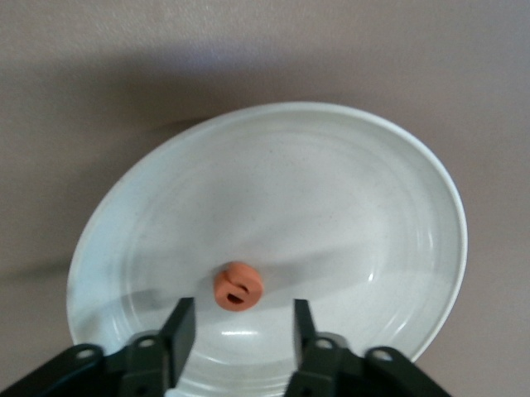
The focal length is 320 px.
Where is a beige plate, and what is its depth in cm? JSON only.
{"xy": [290, 183], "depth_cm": 15.8}
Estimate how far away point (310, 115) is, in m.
0.132
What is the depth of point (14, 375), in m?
0.176
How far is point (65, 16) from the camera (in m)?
0.120
